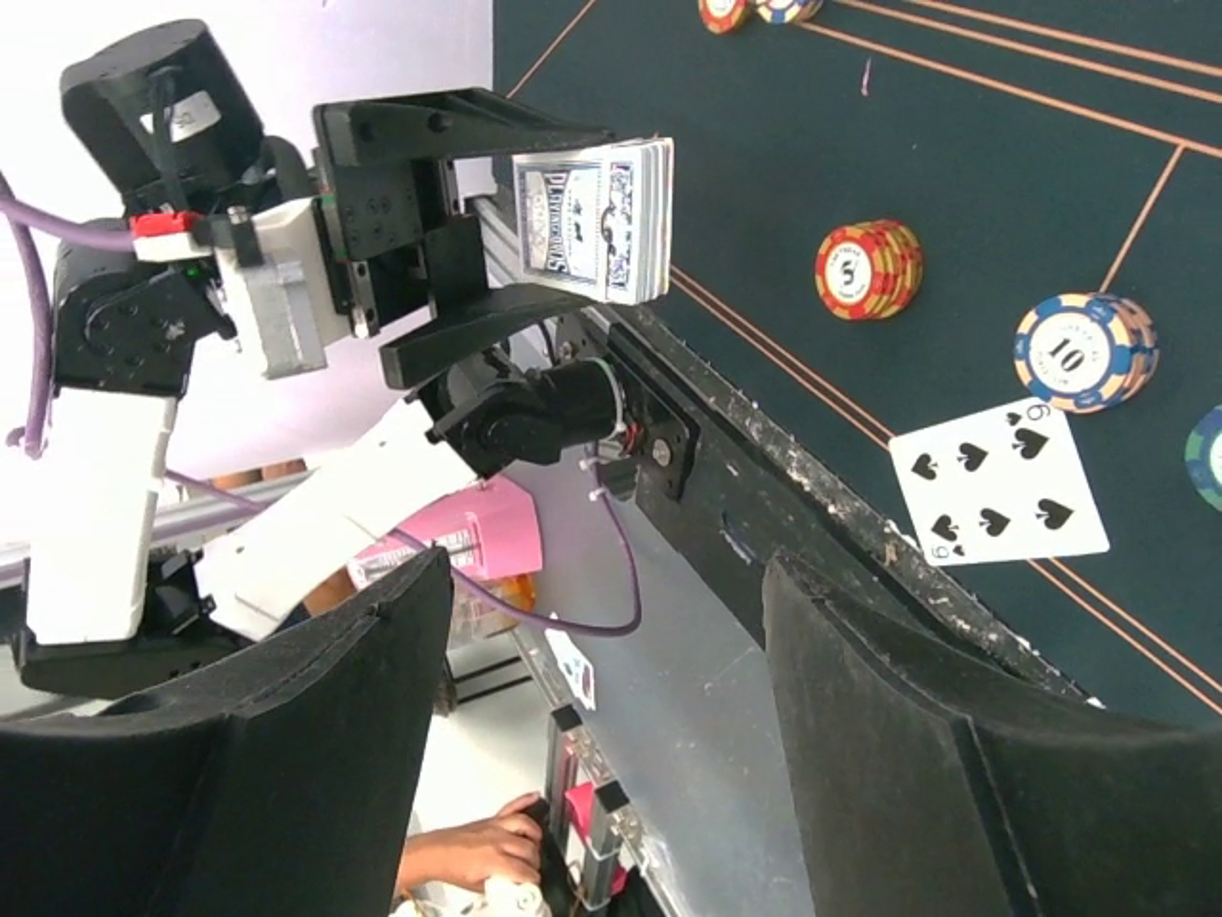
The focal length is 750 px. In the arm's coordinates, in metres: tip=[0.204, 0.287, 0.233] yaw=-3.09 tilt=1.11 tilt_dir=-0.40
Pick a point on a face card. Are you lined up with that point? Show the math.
Face card: at (995, 486)
Spot straight below the gripper: (1183, 387)
Error right in the picture ≈ -0.055 m
Error up in the picture ≈ -0.062 m
Picture right, in the arm's axes = (cos(yaw), sin(yaw)) = (cos(-3.09), sin(-3.09)) = (-0.999, -0.052)
Picture up, in the arm's axes = (-sin(yaw), cos(yaw)) = (0.052, -0.999)
Move = error right · picture right + error up · picture up = -0.055 · (-0.999, -0.052) + (-0.062) · (0.052, -0.999) = (0.052, 0.065) m
Goal = tip + move = (0.204, 0.287) + (0.052, 0.065) = (0.256, 0.352) m
Length of the move = √(0.052² + 0.065²) = 0.083 m
Lined up (within 0.02 m)? 0.083 ≥ 0.02, so no
